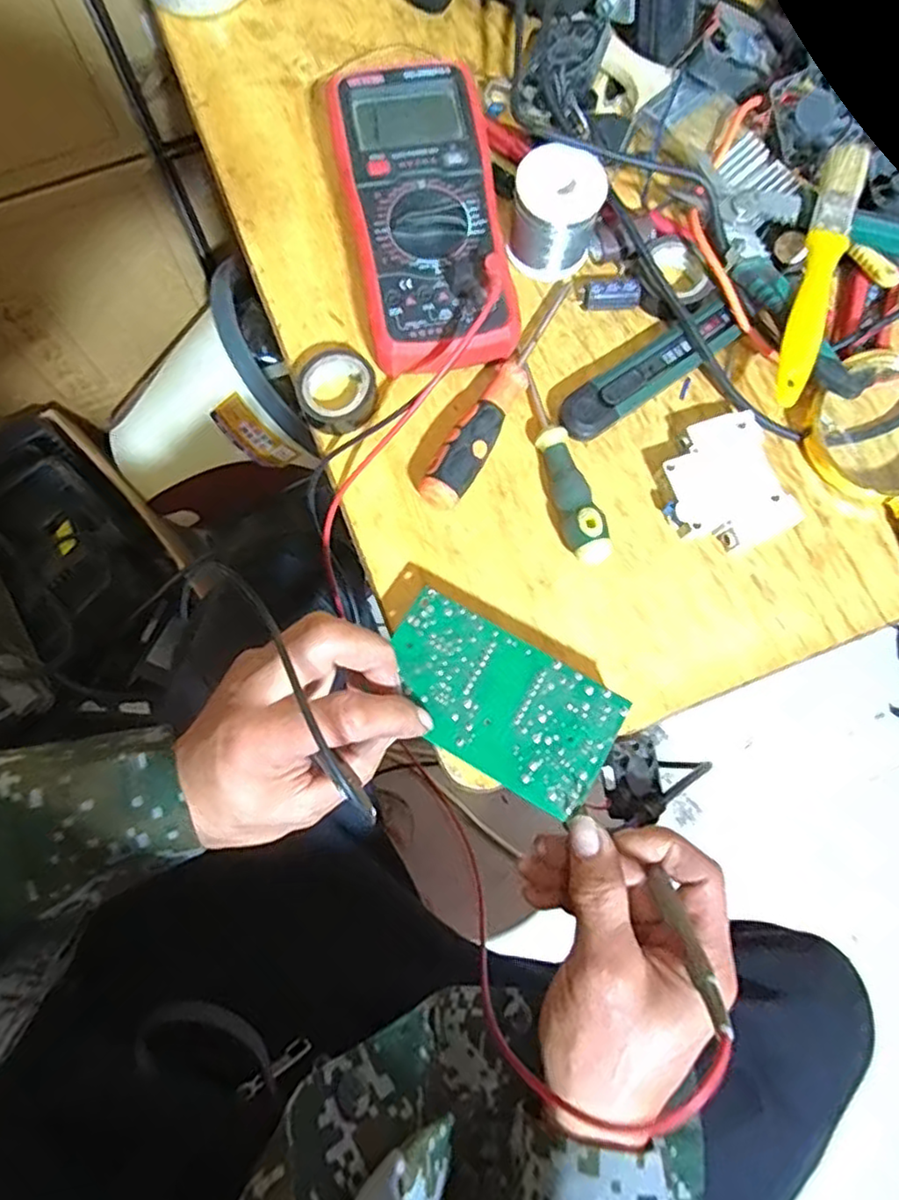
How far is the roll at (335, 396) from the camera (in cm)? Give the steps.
Edges: (336, 346), (336, 435)
Actual size across the view ≈ 5.3 cm
Size in the image = 435 − 346 = 89 px
Focal length ≈ 660 px
Depth = focal length × actual size ÷ size in the image = 660 × 5.3 ÷ 89 = 39.3 cm
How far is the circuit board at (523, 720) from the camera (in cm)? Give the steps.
Edges: (390, 639), (605, 763)
Actual size across the view ≈ 12.7 cm
Size in the image = √((605 − 390)² + (763 − 639)²) = 248 px
Depth = focal length × actual size ÷ size in the image = 660 × 12.7 ÷ 248 = 33.8 cm
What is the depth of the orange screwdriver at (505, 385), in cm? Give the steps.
Edges: (572, 283), (432, 504)
Actual size across the view ≈ 15.6 cm
Size in the image = √((572 − 432)² + (504 − 283)²) = 262 px
Depth = focal length × actual size ÷ size in the image = 660 × 15.6 ÷ 262 = 39.3 cm
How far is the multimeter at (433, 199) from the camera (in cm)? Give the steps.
Edges: (405, 63), (459, 369)
Actual size across the view ≈ 18.7 cm
Size in the image = √((459 − 405)² + (369 − 63)²) = 311 px
Depth = focal length × actual size ÷ size in the image = 660 × 18.7 ÷ 311 = 39.7 cm
